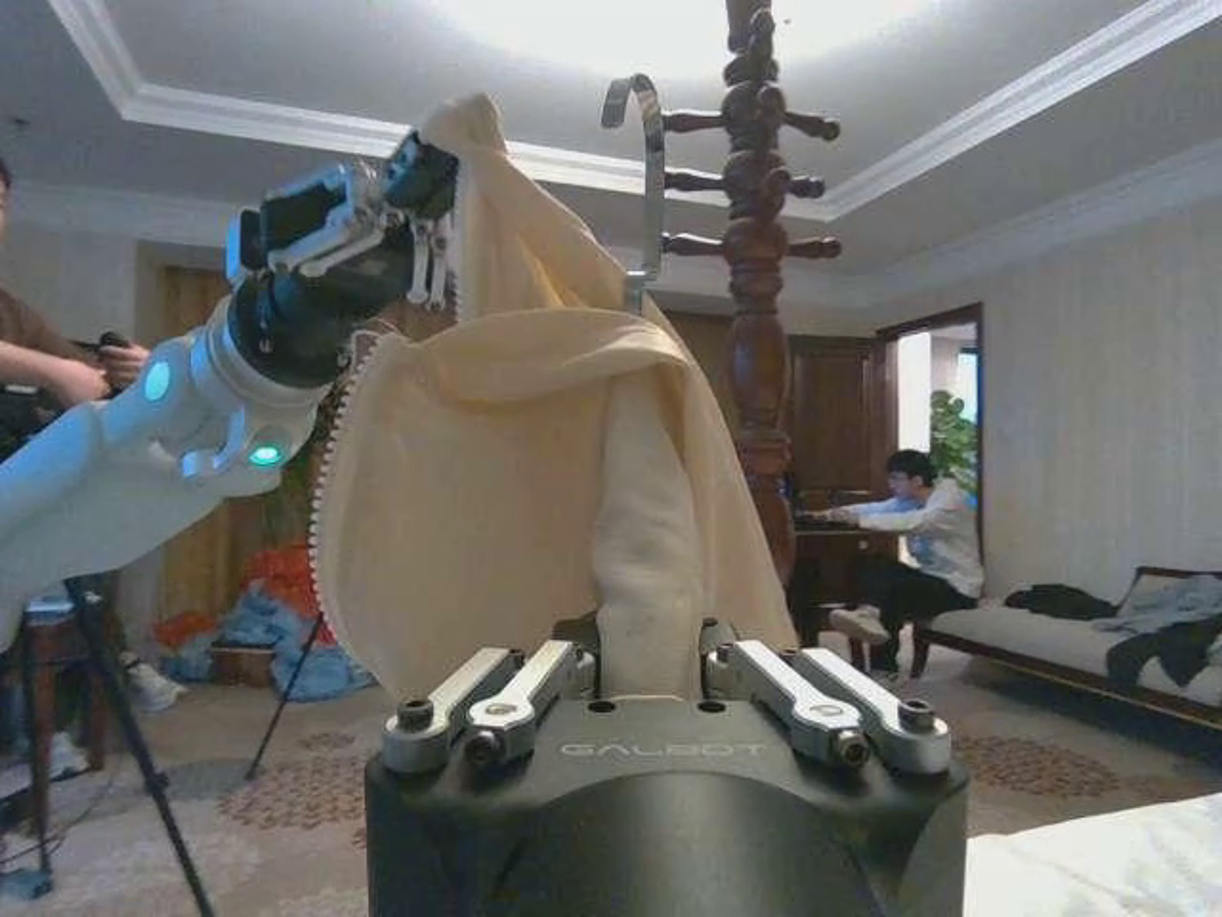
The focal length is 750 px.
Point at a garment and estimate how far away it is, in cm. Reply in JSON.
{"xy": [940, 530], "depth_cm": 369.1}
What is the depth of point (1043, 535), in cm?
404.9
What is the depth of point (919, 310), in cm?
497.6
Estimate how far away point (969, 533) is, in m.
3.755
